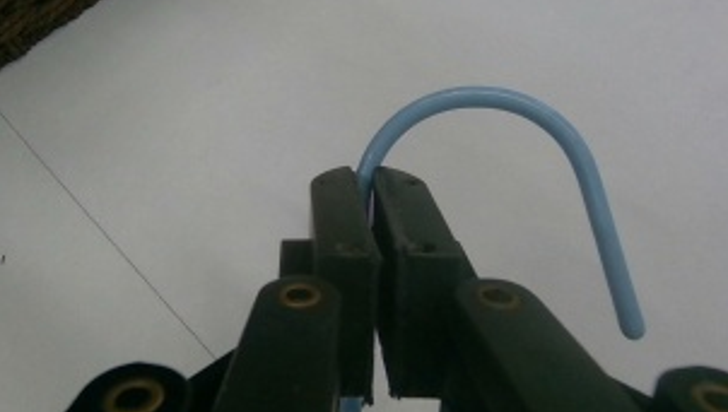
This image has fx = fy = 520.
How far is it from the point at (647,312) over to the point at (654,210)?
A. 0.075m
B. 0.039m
B
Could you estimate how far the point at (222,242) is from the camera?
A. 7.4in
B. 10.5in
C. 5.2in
A
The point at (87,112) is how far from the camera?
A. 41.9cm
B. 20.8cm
B
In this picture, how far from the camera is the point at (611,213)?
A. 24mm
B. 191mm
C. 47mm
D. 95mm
B
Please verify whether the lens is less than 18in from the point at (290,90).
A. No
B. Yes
B
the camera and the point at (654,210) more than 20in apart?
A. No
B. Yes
A
